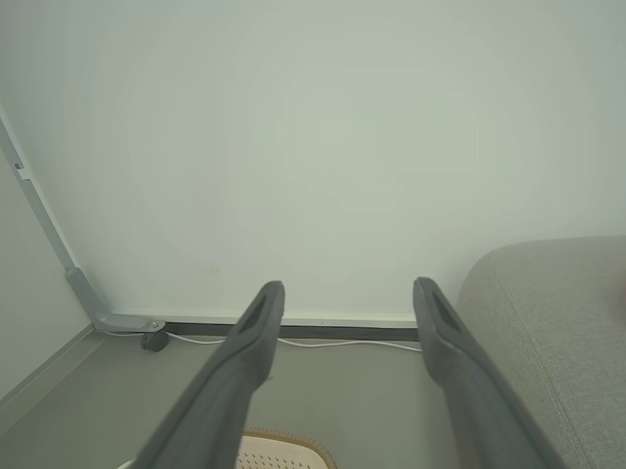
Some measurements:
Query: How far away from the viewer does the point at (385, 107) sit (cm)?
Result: Close to 58.3 cm.
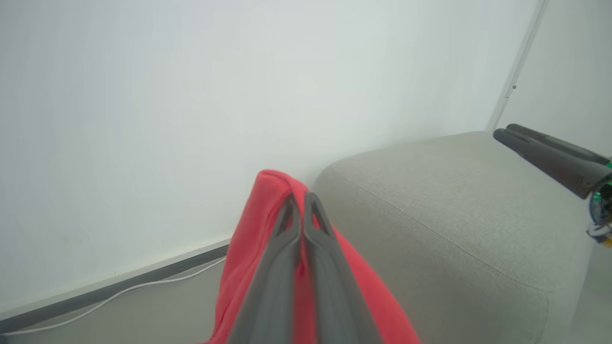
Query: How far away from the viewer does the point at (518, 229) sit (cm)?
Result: Close to 40.6 cm.
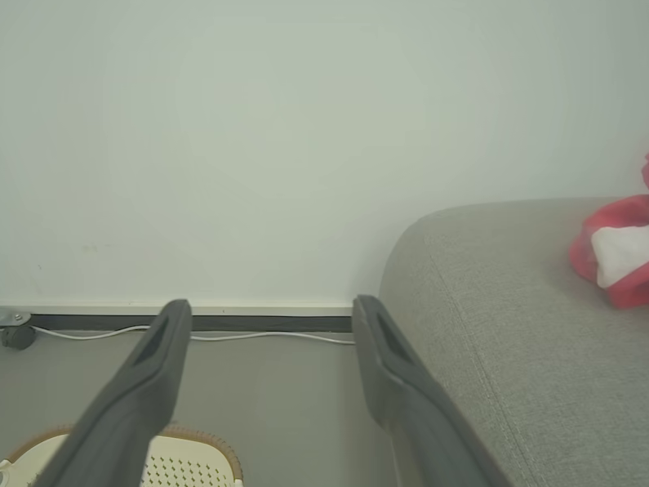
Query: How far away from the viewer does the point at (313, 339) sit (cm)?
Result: Close to 84.9 cm.
